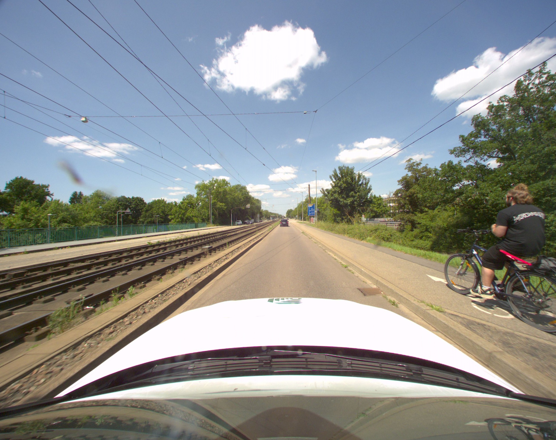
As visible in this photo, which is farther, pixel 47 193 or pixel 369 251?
pixel 47 193

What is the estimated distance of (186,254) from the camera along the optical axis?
9728mm

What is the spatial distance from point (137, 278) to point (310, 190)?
56.7m

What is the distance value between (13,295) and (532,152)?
70.0 ft

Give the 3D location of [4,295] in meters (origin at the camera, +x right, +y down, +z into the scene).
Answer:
(-6.24, 1.70, 4.68)

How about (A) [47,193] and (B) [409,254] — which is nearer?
(B) [409,254]

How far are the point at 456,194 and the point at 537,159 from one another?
143 inches

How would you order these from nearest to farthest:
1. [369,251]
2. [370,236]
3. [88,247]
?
[369,251]
[370,236]
[88,247]

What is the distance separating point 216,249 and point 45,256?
9434mm

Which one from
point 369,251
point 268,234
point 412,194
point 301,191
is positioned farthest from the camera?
point 301,191

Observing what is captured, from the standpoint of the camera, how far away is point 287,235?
19782 millimetres

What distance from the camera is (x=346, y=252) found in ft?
27.7

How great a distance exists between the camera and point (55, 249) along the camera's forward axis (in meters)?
14.9

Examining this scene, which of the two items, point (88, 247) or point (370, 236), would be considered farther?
point (88, 247)

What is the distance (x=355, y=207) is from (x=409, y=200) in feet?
38.9

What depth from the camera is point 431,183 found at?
591 inches

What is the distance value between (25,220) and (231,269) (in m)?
52.3

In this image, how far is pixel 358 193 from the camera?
1787 centimetres

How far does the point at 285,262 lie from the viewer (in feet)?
24.3

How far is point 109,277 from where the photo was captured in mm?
5772

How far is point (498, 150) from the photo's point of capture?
12449 mm

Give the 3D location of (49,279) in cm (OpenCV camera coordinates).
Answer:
(-655, 170, 587)

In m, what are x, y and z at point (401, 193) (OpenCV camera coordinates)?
(15.89, -3.36, 27.61)
